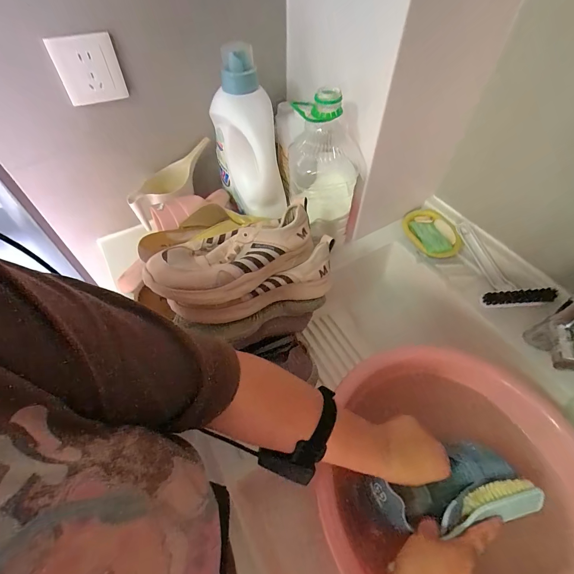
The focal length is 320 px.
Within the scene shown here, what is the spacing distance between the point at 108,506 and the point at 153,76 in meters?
0.59

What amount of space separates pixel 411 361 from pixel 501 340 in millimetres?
198

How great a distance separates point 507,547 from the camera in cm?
41.2

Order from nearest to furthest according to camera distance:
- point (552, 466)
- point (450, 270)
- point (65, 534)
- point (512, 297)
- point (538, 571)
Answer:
point (65, 534) < point (538, 571) < point (552, 466) < point (512, 297) < point (450, 270)

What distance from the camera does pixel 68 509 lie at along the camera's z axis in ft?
0.52

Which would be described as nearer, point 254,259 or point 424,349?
point 254,259

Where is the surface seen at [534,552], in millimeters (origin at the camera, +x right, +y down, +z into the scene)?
(313, 336, 400)

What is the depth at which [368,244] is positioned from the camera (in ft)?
2.27

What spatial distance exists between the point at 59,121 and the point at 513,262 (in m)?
0.88

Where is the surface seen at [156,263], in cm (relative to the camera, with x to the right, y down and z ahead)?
(-16.2, -2.9, 39.1)

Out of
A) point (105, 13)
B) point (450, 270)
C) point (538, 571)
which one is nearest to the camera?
point (105, 13)

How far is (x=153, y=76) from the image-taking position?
52.0 cm

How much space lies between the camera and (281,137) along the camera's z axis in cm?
62.6

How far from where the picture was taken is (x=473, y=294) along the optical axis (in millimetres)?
665

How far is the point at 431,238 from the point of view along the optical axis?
68.7 cm

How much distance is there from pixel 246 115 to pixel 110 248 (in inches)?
16.55

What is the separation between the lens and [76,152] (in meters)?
0.62

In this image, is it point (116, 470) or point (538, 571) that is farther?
point (538, 571)

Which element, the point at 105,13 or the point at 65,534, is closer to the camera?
the point at 65,534

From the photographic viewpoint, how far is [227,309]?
0.44 meters

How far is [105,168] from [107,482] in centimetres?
64.9

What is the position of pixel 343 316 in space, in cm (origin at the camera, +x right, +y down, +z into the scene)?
(12.9, 6.7, 71.6)

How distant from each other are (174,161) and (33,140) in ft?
0.87
